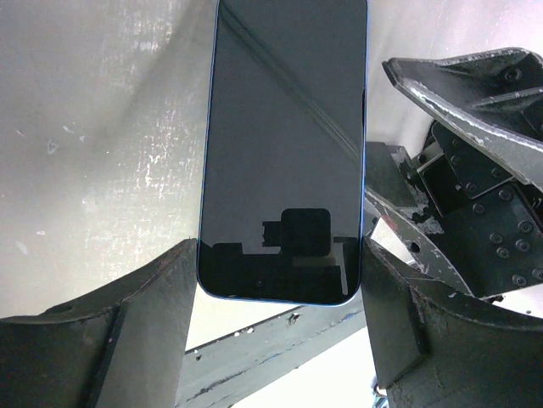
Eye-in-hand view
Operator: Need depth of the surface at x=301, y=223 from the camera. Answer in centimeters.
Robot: 14.2 cm
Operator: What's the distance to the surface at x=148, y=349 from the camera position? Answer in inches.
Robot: 3.6 in
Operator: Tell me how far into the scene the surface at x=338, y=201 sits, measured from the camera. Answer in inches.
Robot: 5.6 in
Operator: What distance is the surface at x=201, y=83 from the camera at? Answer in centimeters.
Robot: 17.9 cm
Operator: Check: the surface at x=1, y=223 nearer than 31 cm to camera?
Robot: yes
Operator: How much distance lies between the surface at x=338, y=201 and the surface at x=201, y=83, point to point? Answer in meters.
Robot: 0.100 m
